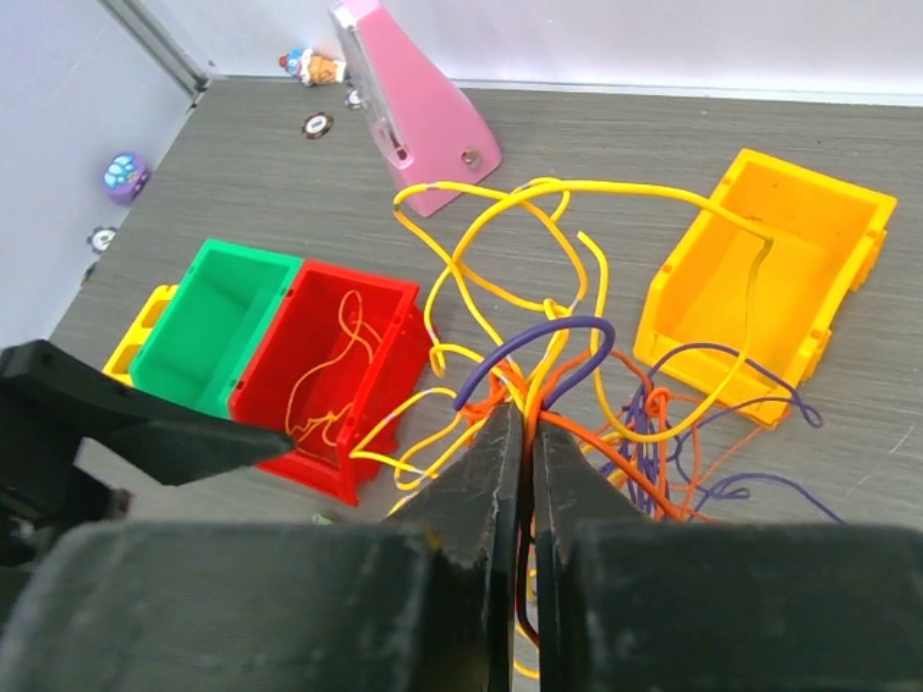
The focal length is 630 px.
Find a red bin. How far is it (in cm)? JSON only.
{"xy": [339, 361], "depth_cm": 58.5}
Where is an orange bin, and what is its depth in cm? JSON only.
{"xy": [822, 216], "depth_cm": 48.4}
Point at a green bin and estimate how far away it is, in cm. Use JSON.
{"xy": [202, 342], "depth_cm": 60.1}
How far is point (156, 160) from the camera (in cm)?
83.4
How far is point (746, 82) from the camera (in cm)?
61.2
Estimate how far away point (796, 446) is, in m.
0.46
